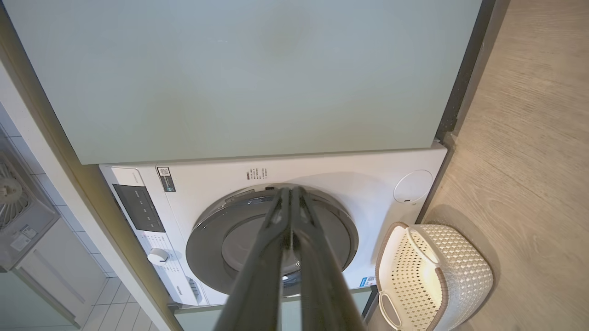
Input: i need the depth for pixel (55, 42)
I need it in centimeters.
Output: 32.1 centimeters.
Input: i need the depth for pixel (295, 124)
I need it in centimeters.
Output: 45.7 centimeters.
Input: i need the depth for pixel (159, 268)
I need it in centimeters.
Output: 64.7 centimeters.
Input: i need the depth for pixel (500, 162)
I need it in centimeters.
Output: 44.5 centimeters.
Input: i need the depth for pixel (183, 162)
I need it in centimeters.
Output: 46.6 centimeters.
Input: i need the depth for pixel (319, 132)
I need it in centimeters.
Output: 47.3 centimeters.
